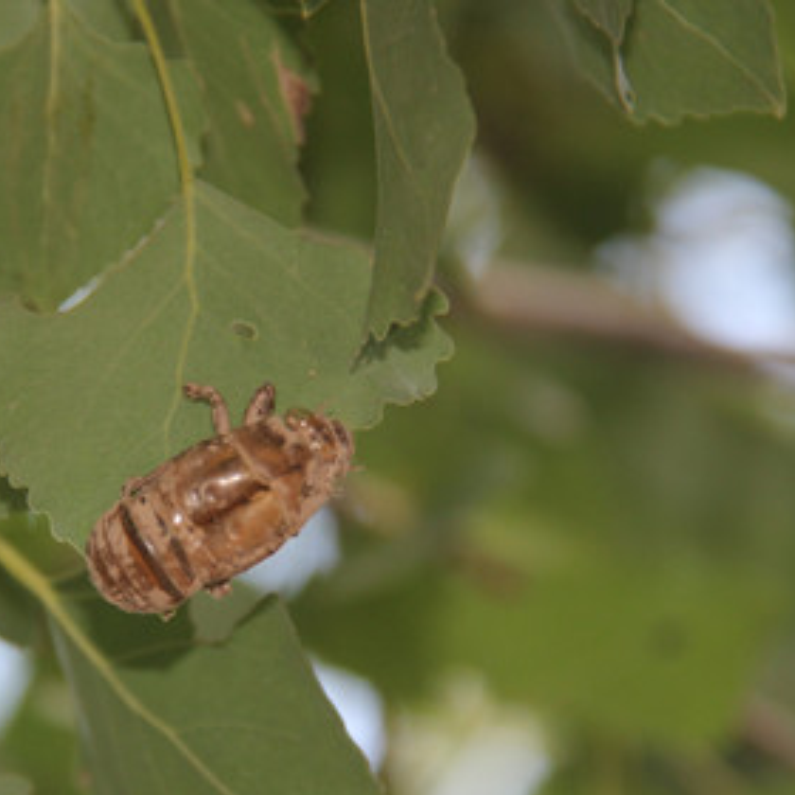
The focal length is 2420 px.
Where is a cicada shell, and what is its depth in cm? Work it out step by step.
Location: (217, 503)
Edges: (97, 589), (336, 421)
Apparent size = sqrt((336 - 97)**2 + (589 - 421)**2) = 292 px
Physical size ~ 3.0 cm
Distance from the camera = focal length * physical size / apparent size = 2420 * 3.0 / 292 = 24.9 cm
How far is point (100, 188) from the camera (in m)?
0.255
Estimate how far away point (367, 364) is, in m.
0.241
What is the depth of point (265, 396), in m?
0.242
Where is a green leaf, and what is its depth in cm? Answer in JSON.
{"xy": [174, 339], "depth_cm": 24.6}
